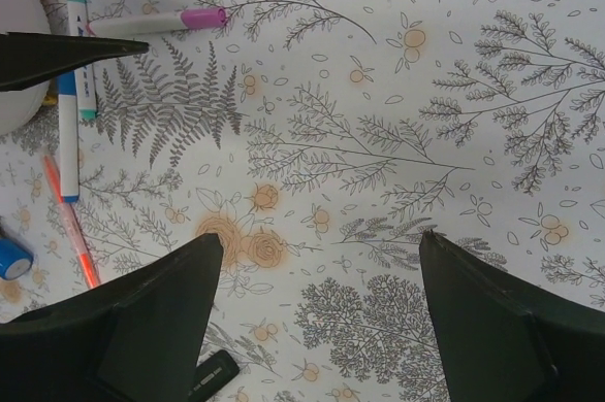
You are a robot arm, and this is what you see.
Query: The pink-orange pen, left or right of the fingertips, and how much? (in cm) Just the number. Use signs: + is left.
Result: 22.1
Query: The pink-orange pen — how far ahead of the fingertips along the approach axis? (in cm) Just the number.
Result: 12.2
